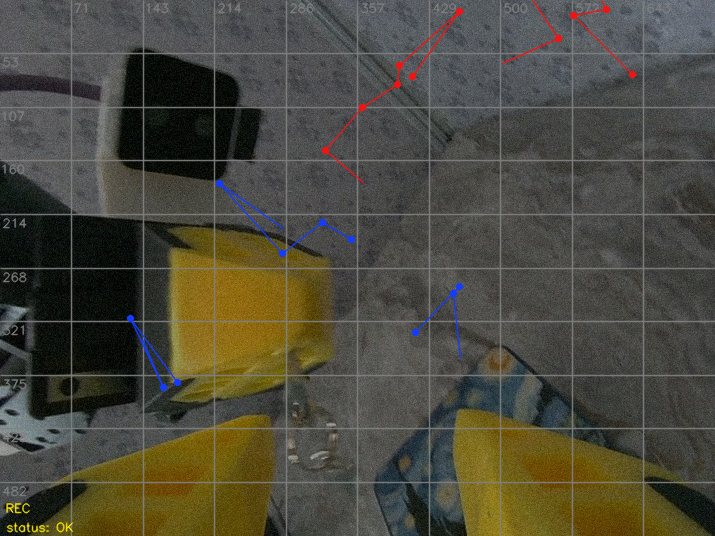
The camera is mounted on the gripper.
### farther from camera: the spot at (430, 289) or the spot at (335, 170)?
spot at (335, 170)

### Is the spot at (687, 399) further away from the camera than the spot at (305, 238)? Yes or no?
No.

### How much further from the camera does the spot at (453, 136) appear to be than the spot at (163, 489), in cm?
84.1

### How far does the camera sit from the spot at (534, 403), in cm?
31.5

